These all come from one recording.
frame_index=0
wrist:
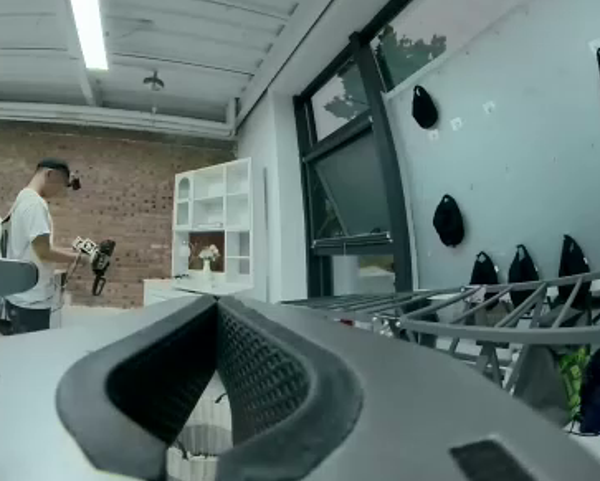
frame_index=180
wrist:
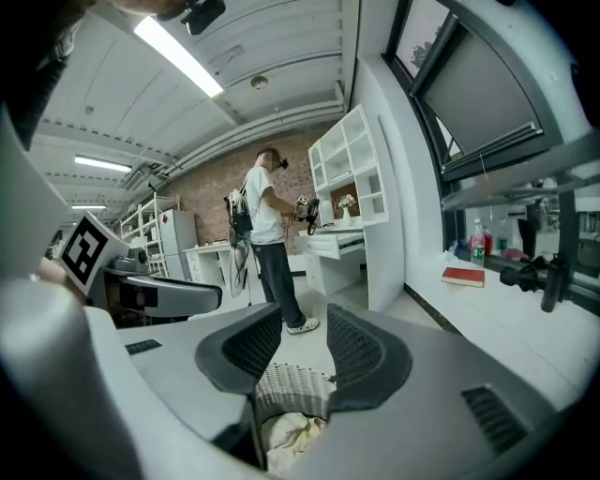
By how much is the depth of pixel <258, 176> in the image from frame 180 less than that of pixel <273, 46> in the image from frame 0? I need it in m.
0.92
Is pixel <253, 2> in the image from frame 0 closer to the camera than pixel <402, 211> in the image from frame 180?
no
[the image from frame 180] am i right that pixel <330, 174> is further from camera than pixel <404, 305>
yes
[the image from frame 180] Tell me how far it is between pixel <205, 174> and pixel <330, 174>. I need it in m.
2.62
